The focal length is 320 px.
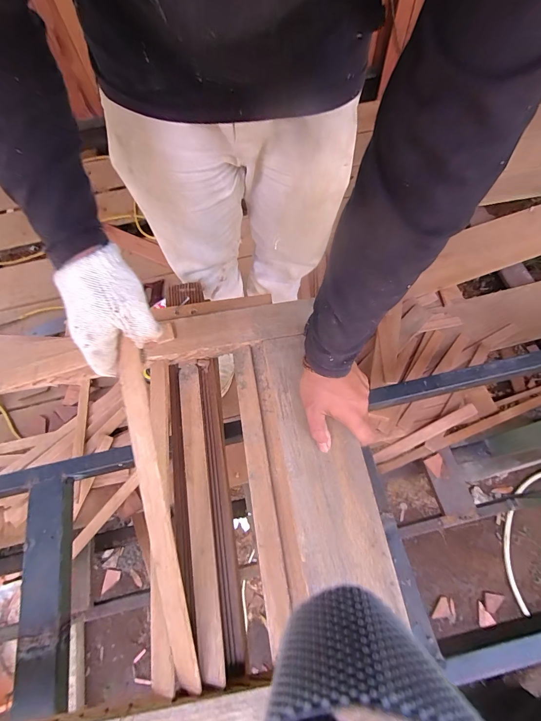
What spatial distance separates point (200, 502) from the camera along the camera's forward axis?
0.410 m

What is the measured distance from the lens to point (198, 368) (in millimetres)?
492

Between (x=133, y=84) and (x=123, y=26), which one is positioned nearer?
(x=123, y=26)

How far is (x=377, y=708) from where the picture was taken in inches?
12.34

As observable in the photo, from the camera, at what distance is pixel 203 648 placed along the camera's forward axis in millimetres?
344

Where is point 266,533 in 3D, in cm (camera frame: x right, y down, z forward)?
(-0.5, 20.9, 38.8)

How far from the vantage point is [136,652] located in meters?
1.281

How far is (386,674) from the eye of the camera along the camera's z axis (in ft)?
1.058

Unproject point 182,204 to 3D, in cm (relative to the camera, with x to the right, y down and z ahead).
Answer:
(-13.6, -24.1, 49.4)

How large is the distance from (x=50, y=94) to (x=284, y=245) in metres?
0.397

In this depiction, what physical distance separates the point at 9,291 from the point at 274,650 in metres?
1.361

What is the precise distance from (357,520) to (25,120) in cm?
50.9

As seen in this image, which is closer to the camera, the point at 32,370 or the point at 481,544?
the point at 32,370

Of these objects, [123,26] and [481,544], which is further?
[481,544]

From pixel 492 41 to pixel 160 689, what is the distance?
57.1 centimetres

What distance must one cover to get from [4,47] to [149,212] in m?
0.263

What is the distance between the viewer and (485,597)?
1.329m

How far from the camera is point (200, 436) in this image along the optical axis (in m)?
0.445

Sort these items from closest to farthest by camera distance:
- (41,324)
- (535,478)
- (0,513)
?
(0,513) < (41,324) < (535,478)

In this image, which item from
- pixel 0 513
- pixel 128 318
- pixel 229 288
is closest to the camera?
pixel 128 318

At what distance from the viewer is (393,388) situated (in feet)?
1.846

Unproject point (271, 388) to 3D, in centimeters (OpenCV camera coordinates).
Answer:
(0.2, 3.9, 45.3)

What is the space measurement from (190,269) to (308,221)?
0.237 m
